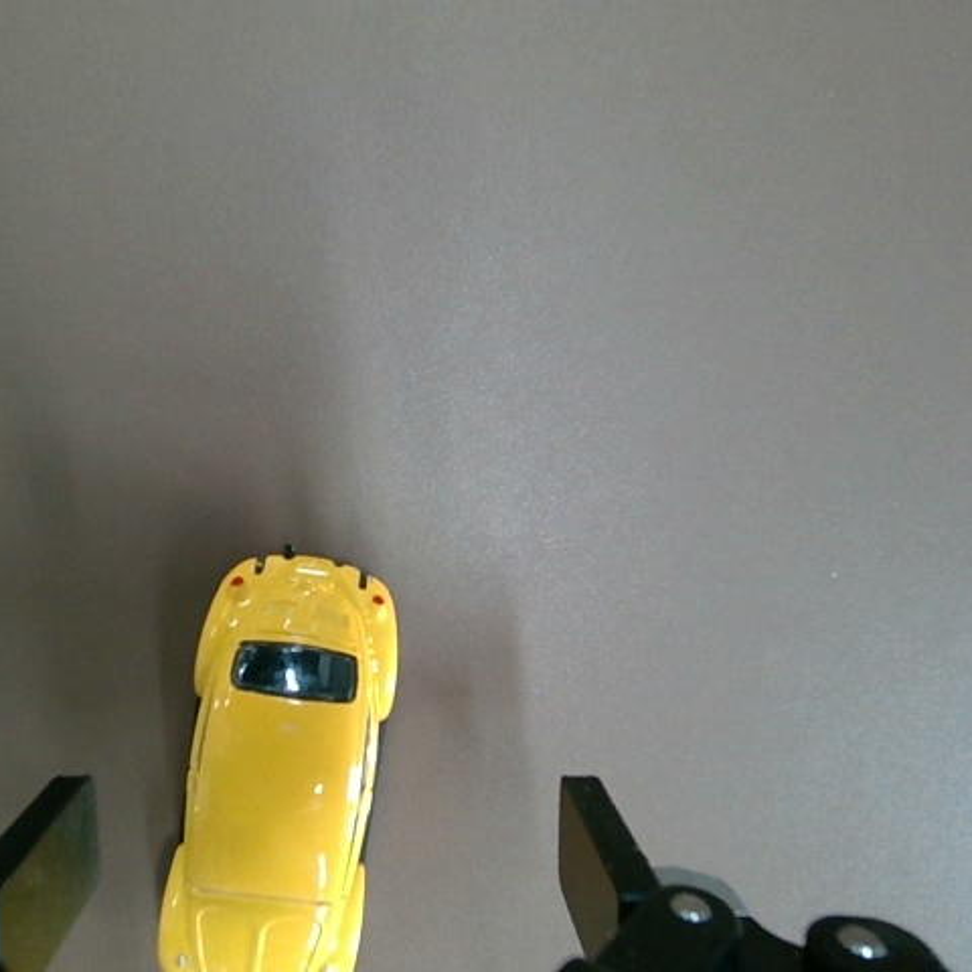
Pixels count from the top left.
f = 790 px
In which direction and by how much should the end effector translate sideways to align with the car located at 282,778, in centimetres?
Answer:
left by 1.0 cm
